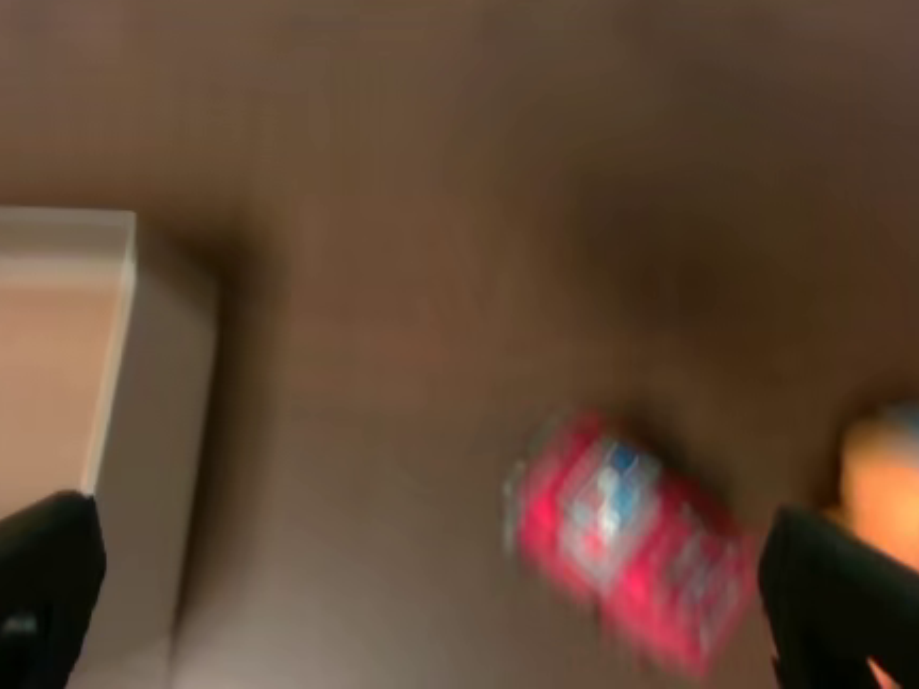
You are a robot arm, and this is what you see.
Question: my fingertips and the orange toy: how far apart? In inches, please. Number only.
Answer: 11.3

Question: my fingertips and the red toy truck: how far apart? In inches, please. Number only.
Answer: 8.4

